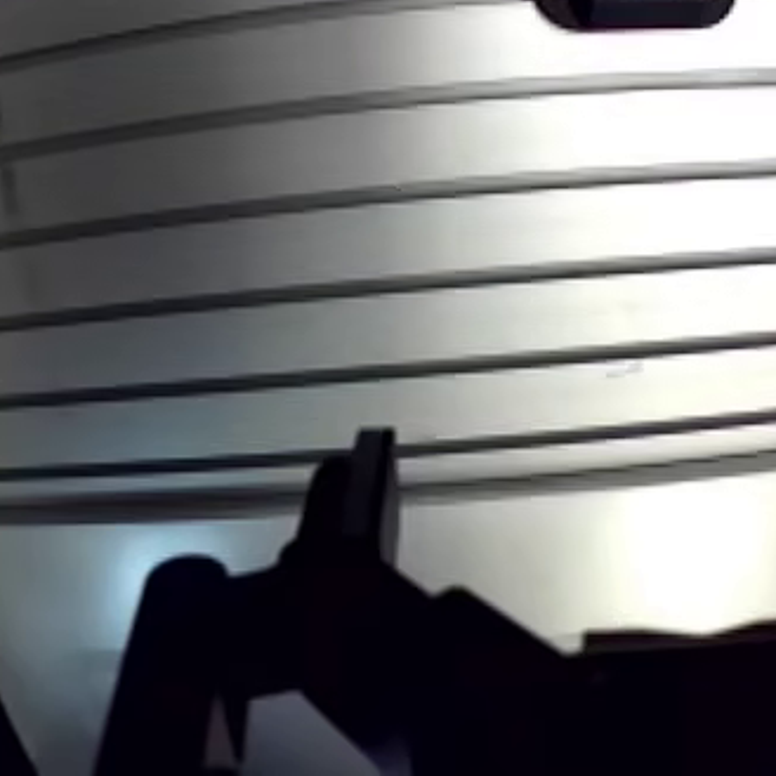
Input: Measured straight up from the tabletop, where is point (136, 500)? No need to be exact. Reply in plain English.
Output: Its height is 0 inches.
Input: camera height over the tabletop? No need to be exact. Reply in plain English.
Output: It's 18 inches up.
